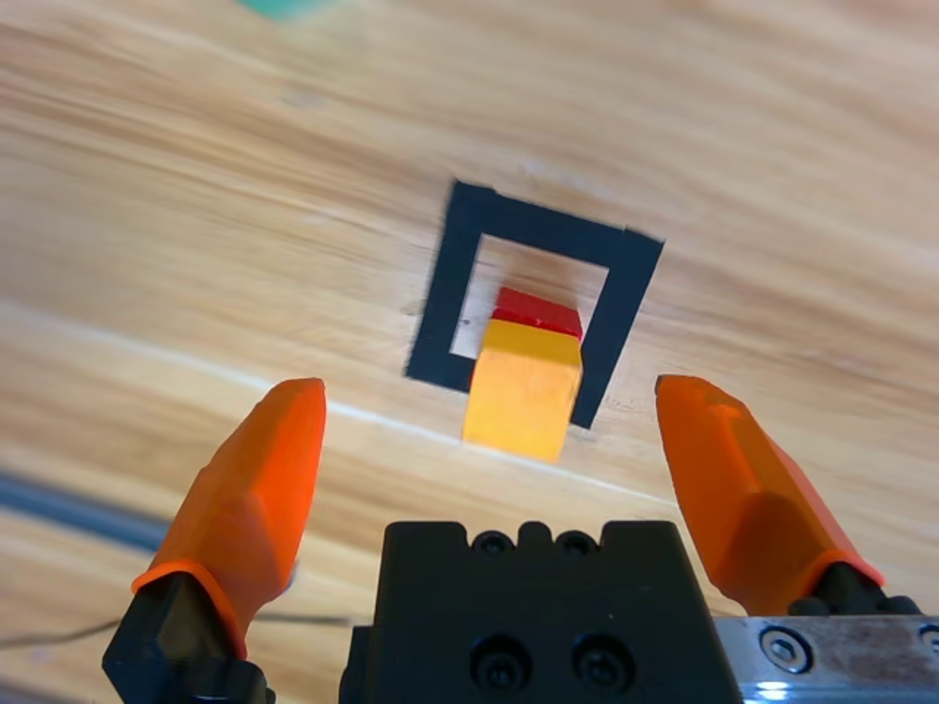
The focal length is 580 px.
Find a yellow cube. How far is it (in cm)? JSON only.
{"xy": [525, 377], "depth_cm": 21.2}
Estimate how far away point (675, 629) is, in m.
0.068
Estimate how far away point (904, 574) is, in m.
0.314
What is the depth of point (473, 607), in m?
0.070
